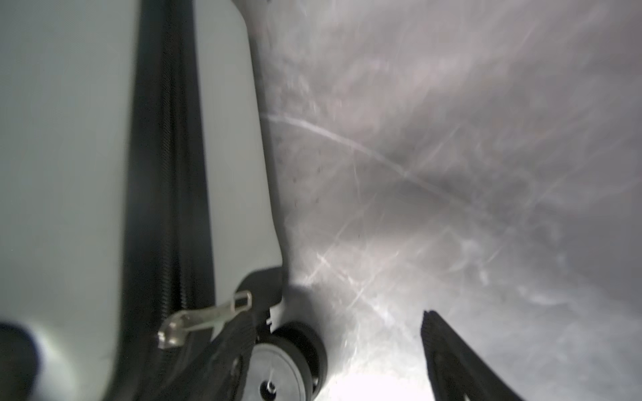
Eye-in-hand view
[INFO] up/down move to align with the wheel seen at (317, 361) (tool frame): down: 97 mm
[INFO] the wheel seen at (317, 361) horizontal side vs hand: left
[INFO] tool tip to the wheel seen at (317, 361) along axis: 38 mm
